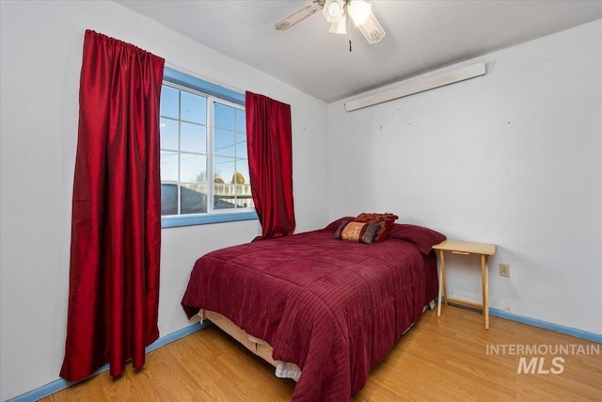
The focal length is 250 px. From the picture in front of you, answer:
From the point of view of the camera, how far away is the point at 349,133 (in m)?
3.38

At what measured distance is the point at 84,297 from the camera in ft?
4.85

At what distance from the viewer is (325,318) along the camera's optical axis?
1194 mm

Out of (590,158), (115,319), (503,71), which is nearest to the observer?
(115,319)

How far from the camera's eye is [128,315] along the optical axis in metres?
1.62

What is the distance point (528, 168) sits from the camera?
2176 mm

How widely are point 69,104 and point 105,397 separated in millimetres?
1745

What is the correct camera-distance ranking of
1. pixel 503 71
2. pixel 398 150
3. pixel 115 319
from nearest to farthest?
1. pixel 115 319
2. pixel 503 71
3. pixel 398 150

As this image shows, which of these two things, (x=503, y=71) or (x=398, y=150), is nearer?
(x=503, y=71)

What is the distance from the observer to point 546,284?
210 cm

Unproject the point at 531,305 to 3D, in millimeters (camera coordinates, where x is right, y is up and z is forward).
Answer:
(1996, -903, 2152)

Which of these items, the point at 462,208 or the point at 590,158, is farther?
the point at 462,208

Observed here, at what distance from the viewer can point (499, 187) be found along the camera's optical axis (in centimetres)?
231

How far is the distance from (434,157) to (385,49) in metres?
1.20

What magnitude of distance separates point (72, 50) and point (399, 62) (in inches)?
104

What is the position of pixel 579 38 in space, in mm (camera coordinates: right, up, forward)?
(2206, 1287, 1970)

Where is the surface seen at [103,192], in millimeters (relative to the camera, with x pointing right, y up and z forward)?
(-1260, 54, 1592)

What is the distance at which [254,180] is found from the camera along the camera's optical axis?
8.33ft

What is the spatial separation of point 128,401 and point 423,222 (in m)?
2.83

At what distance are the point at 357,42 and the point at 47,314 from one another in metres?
2.92

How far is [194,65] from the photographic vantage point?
214cm

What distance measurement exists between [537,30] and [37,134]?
363cm

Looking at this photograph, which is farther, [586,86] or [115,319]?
[586,86]
